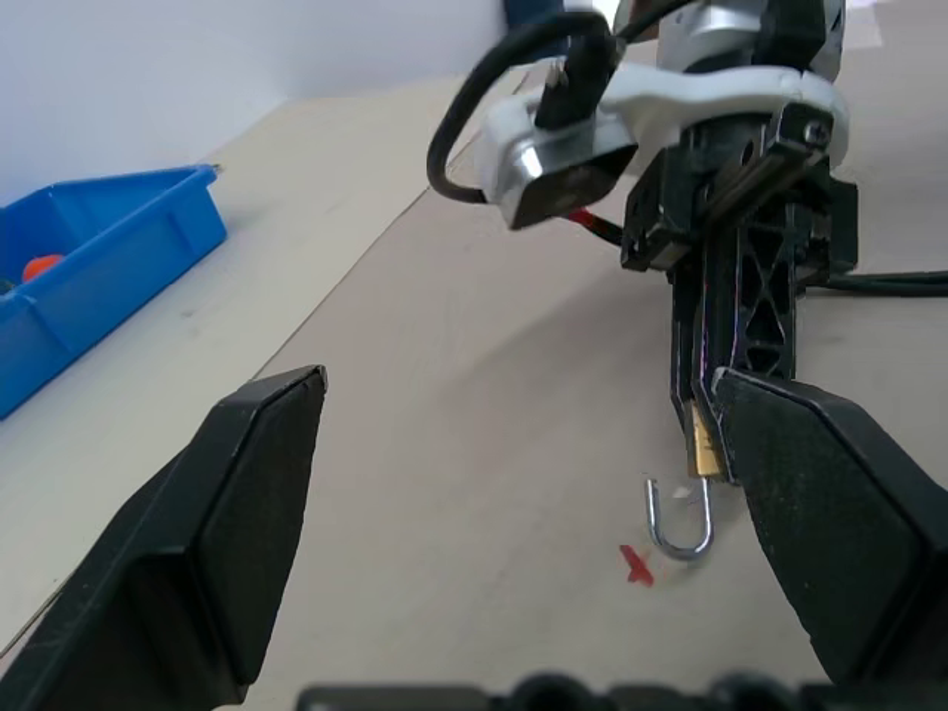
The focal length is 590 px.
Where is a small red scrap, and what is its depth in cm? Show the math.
Location: (637, 566)
Endpoints: (624, 545), (644, 586)
Apparent size = sqrt((644 - 624)**2 + (586 - 545)**2) = 46 px
True size ~ 1.3 cm
Distance from the camera = focal length * true size / apparent size = 590 * 1.3 / 46 = 16.7 cm
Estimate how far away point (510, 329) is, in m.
0.277
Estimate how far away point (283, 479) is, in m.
0.080
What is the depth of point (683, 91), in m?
0.167
